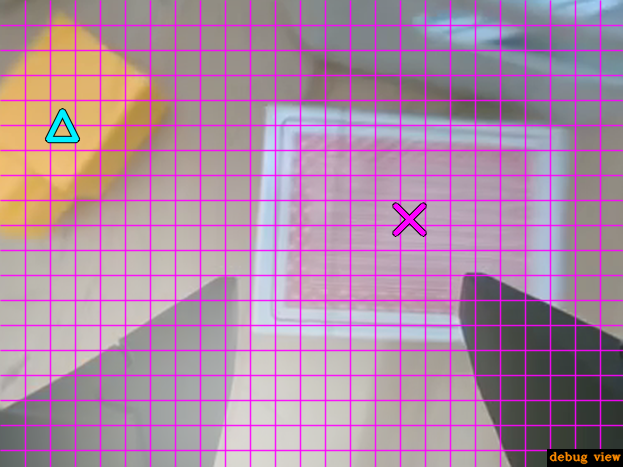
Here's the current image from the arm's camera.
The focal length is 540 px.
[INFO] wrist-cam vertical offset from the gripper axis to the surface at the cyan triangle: Up 2.6cm.
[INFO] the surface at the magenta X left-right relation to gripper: Right.
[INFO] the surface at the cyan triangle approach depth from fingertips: 4.0cm.
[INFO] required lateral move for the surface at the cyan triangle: Left.
